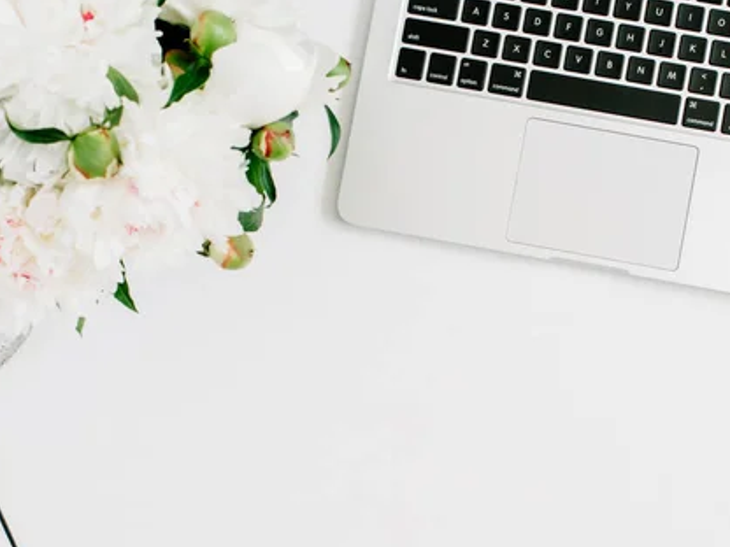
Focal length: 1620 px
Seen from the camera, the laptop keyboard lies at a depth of 97.8 cm.
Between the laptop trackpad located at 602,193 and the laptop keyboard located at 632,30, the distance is 9.9 cm.
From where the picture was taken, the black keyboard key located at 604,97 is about 98.0 cm away.
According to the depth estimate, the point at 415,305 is 100.8 cm from the camera.
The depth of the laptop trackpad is 98.8 cm.
